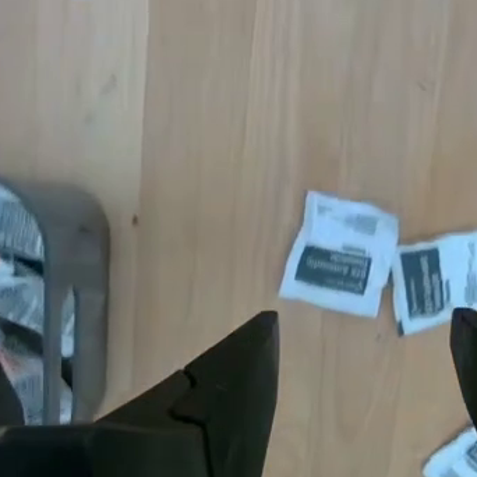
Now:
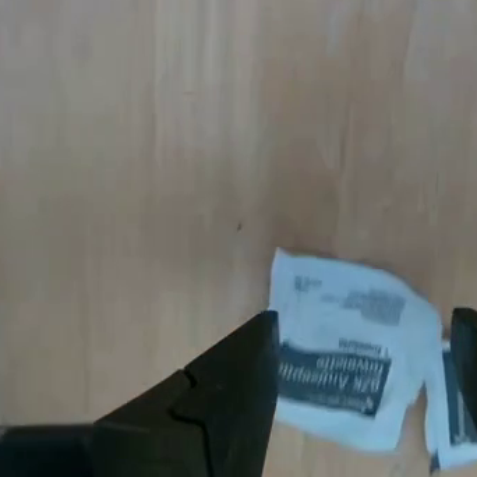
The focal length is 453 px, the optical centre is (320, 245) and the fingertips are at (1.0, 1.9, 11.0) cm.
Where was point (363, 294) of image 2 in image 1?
[354, 216]
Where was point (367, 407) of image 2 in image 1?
[359, 288]
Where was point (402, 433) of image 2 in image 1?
[380, 307]
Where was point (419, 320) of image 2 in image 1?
[385, 231]
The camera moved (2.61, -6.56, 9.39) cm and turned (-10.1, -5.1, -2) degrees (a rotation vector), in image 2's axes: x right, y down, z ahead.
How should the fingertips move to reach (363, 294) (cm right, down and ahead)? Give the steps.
Match in image 1: (354, 216)
Lens distortion: small
Without the rotation = (354, 216) rotated by (10.1, 5.1, 2) degrees = (399, 135)
Parallax in y = 135 - 294 = -159 px
Pixels from centre = 135 - 245 = -110 px
Depth = (focal length * move down - pixels from centre * move ahead) / parallax = (453 * (-6.56) - (-110) * 9.39) / (-159) = (-2971.68 - (-1032.9)) / (-159) = -1938.78 / (-159) = 12.2 cm
Right of the camera = (x - centre x) * depth / focal length = (363 - 320) * 12.2 / 453 = 1.2 cm
Down from the camera = (y - centre y) * depth / focal length = (294 - 245) * 12.2 / 453 = 1.3 cm
From the fingertips = (right, down, depth) - fingertips = (1.2, 1.3, 12.2) - (1.0, 1.9, 11.0) = (0.2, -0.6, 1.2) cm
Between the fingers? maybe
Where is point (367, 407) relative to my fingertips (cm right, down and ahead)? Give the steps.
Match in image 1: (359, 288)
Lens distortion: small
Without the rotation = (359, 288) rotated by (10.1, 5.1, 2) degrees = (400, 210)
Parallax in y = 210 - 407 = -197 px
Pixels from centre = 210 - 245 = -35 px
Depth = (focal length * move down - pixels from centre * move ahead) / parallax = (453 * (-6.56) - (-35) * 9.39) / (-197) = (-2971.68 - (-328.65)) / (-197) = -2643.03 / (-197) = 13.4 cm
Right of the camera = (x - centre x) * depth / focal length = (367 - 320) * 13.4 / 453 = 1.4 cm
Down from the camera = (y - centre y) * depth / focal length = (407 - 245) * 13.4 / 453 = 4.8 cm
From the fingertips = (right, down, depth) - fingertips = (1.4, 4.8, 13.4) - (1.0, 1.9, 11.0) = (0.4, 2.9, 2.4) cm
Between the fingers? no
